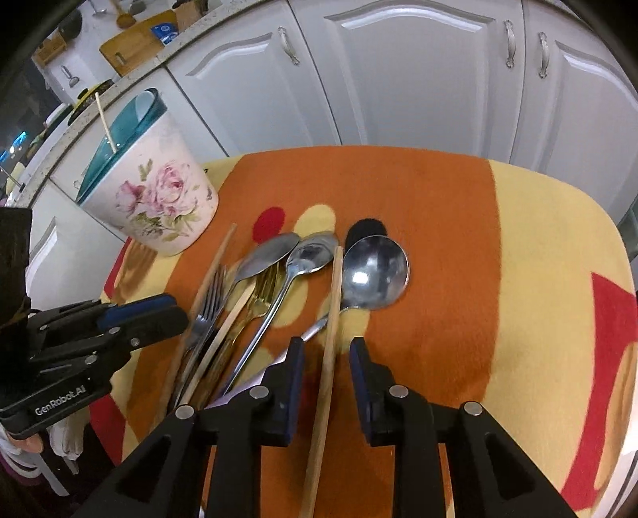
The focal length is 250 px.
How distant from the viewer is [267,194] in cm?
20.7

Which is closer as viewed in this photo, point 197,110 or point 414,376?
point 414,376

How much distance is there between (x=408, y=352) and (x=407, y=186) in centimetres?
11.9

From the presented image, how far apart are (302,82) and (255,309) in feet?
1.852

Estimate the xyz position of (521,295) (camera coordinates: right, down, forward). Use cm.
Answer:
(11.7, 0.7, 10.8)

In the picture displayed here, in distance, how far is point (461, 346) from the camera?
0.110m

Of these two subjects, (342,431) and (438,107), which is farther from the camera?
(438,107)

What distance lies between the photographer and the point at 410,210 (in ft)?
0.508

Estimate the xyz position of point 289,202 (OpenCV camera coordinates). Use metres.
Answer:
(-0.025, -0.066, 0.193)

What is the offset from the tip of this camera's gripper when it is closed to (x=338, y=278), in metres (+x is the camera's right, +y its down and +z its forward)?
(0.009, -0.039, 0.011)

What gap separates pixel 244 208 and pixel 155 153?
3.81 inches

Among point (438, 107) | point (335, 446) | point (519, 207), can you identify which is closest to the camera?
point (335, 446)

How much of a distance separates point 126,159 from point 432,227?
0.713ft

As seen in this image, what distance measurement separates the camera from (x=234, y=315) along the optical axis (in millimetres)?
156

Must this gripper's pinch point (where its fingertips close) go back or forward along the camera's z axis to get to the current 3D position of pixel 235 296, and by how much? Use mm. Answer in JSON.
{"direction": "forward", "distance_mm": 38}

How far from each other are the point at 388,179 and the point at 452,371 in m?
0.143

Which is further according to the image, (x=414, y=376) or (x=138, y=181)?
(x=138, y=181)

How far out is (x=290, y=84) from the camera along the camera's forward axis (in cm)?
44.6

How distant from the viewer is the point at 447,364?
0.109 meters

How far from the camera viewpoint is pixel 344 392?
0.119 metres

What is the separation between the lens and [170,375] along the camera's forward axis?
0.495ft

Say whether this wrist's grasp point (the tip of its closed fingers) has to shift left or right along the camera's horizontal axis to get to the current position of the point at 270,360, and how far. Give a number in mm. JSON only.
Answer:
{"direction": "left", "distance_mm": 31}

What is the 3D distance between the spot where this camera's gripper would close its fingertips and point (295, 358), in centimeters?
3.2

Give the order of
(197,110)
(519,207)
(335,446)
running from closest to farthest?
(335,446), (519,207), (197,110)

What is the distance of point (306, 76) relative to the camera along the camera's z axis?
1.363 feet

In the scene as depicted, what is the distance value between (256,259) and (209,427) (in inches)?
4.65

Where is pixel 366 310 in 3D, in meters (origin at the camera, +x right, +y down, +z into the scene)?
(0.026, 0.015, 0.135)
